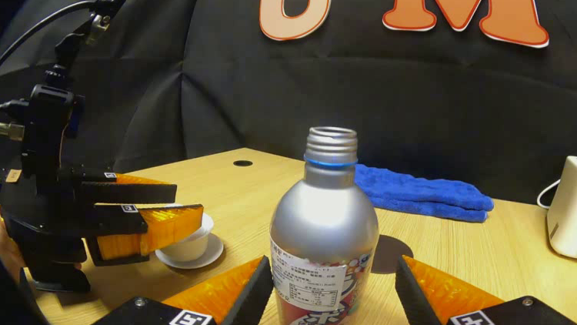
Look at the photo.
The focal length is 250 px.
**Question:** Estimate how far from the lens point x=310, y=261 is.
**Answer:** ~10.8 centimetres

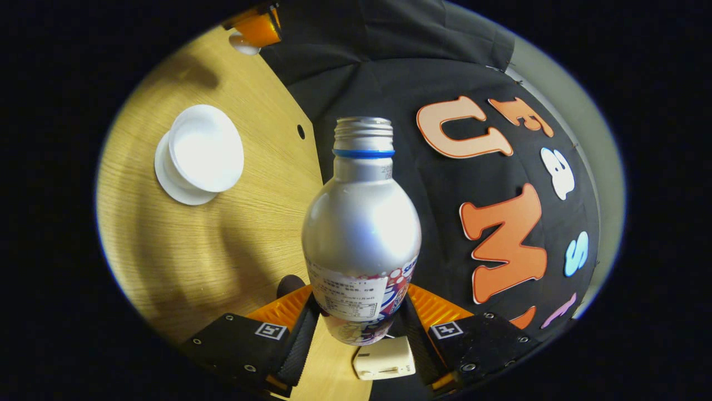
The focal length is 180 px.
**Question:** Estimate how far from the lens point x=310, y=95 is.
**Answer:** ~52.6 centimetres

